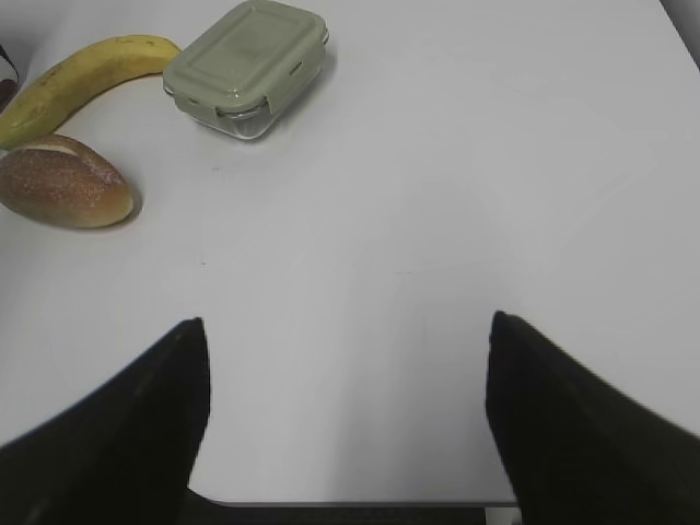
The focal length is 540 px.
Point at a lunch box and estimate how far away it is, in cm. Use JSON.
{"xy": [247, 66], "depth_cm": 45.1}
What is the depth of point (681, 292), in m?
0.37
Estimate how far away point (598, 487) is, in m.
0.07
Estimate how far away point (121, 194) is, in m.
0.42
